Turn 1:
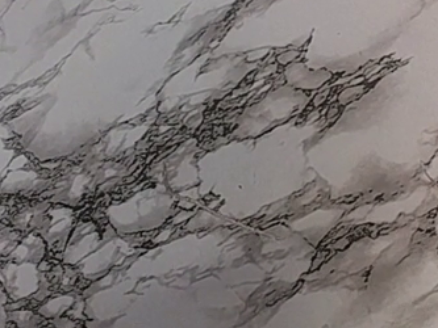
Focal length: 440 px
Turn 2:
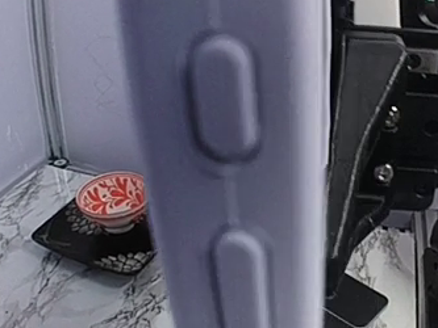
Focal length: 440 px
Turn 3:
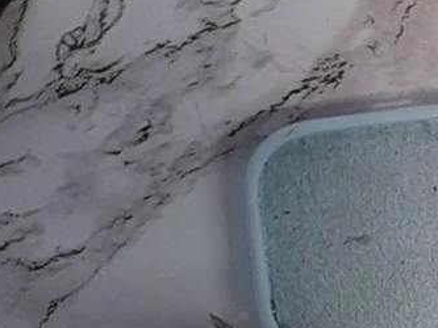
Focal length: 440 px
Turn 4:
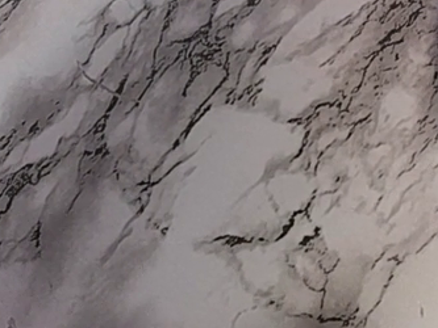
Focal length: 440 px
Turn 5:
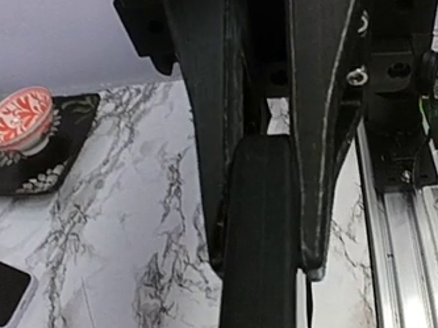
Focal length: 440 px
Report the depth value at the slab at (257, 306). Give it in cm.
Close to 6.8 cm.
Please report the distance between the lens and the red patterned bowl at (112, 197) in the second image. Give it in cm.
I'd say 69.0 cm.
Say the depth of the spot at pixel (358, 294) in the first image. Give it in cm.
Depth: 18.6 cm.
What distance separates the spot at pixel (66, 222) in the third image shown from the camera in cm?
About 10.3 cm from the camera.
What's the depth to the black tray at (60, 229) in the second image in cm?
Roughly 64.9 cm from the viewpoint.
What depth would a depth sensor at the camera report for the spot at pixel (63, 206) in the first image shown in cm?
The camera is 26.0 cm from the spot at pixel (63, 206) in the first image shown.
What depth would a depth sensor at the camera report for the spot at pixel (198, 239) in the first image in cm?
Its depth is about 22.2 cm.
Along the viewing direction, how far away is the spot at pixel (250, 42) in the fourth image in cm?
It's about 13.5 cm away.
